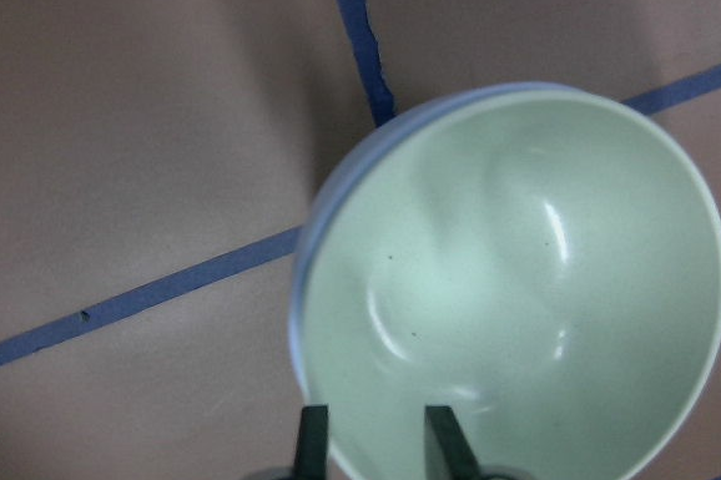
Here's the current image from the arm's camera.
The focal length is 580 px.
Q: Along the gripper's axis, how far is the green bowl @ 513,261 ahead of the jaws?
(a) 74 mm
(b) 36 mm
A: (a) 74 mm
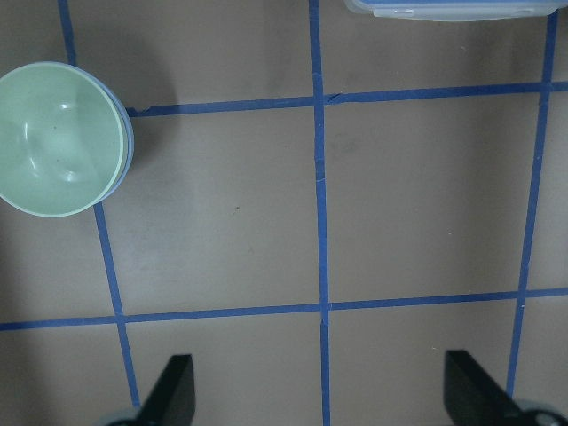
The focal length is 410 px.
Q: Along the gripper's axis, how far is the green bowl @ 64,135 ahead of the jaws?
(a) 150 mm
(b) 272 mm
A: (b) 272 mm
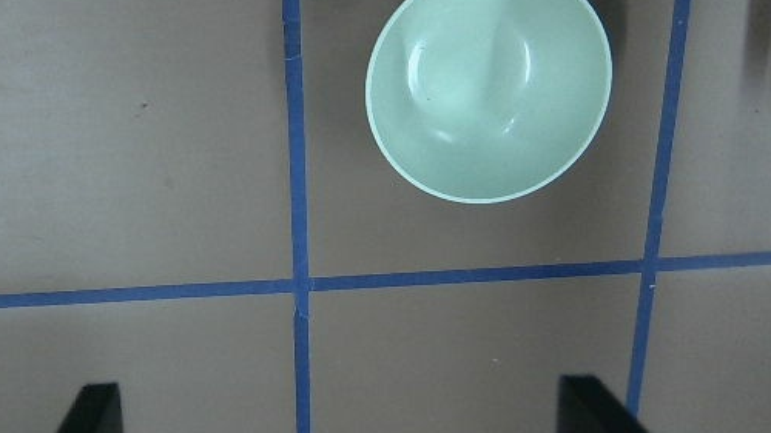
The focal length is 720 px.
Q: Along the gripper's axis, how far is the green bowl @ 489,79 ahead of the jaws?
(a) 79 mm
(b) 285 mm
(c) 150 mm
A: (b) 285 mm
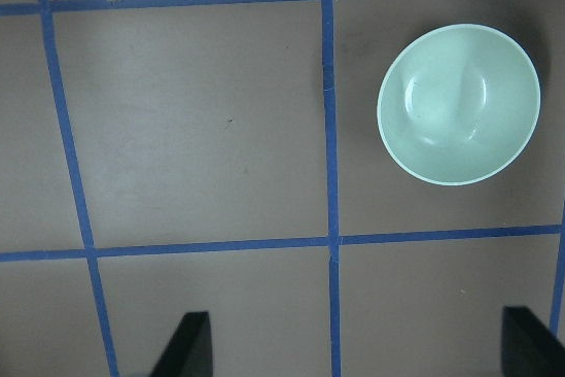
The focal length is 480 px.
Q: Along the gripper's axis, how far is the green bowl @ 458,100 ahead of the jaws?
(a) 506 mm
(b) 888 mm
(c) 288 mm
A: (c) 288 mm
